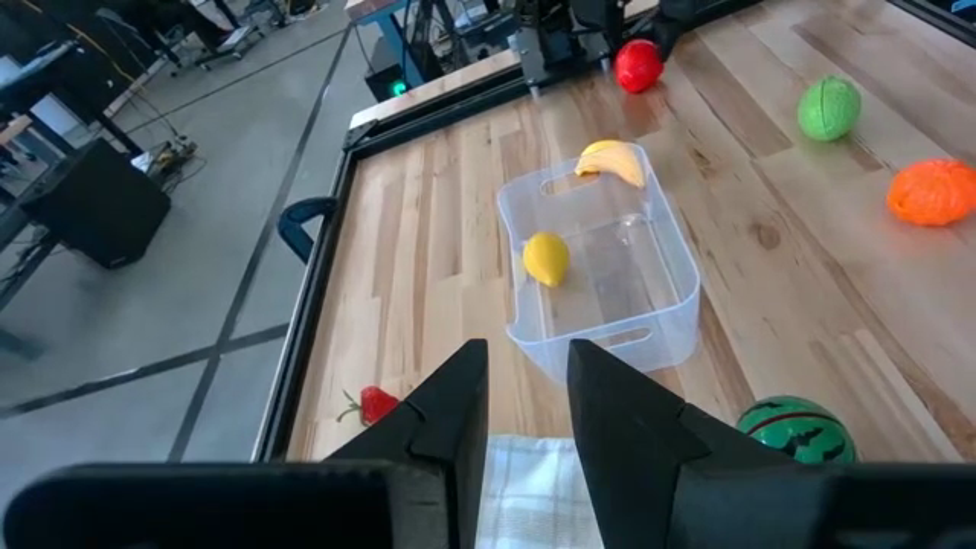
<question>Would moving the red fruit at pixel (x=638, y=67) left or right bring it to the horizontal centre of the image?</question>
<answer>left</answer>
<question>In the photo, is the strawberry at pixel (x=374, y=404) further right or further left than the red fruit at pixel (x=638, y=67)?</question>
<answer>left</answer>
<question>Is the measured width of the small yellow fruit at pixel (x=546, y=252) below 8.6cm? True or false?</question>
<answer>true</answer>
<question>Is the strawberry at pixel (x=374, y=404) sitting left or right of the small yellow fruit at pixel (x=546, y=252) in the photo?</question>
<answer>left</answer>
